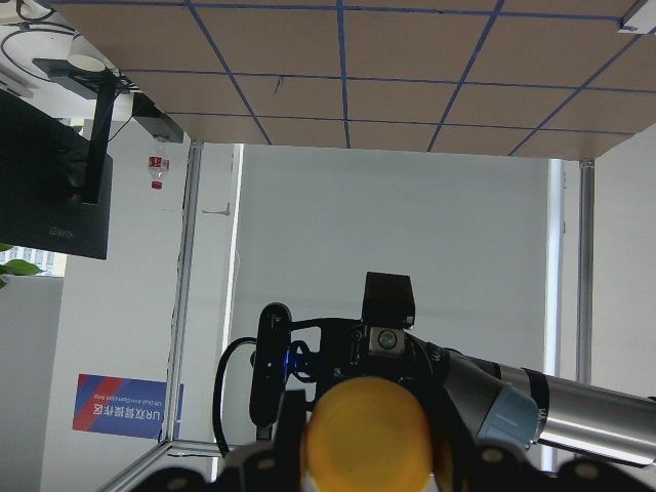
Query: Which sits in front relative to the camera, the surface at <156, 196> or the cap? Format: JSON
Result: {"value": "cap"}
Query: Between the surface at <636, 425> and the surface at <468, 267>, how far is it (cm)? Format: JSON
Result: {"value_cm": 192}
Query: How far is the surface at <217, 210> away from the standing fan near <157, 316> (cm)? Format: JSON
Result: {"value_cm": null}
